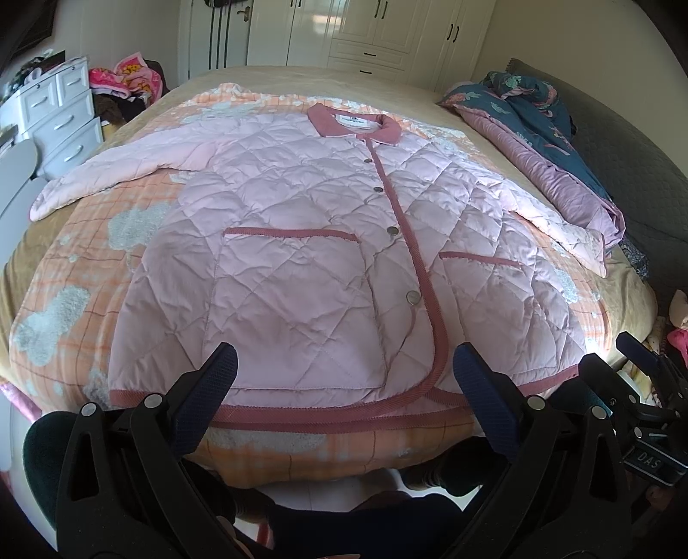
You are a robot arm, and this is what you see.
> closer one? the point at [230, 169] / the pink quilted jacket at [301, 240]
pink quilted jacket at [301, 240]
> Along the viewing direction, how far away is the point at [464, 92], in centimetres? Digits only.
106.8
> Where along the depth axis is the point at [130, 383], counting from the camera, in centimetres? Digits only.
13.4
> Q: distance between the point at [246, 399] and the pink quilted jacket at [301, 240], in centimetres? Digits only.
16.1
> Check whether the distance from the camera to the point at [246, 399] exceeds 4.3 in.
yes
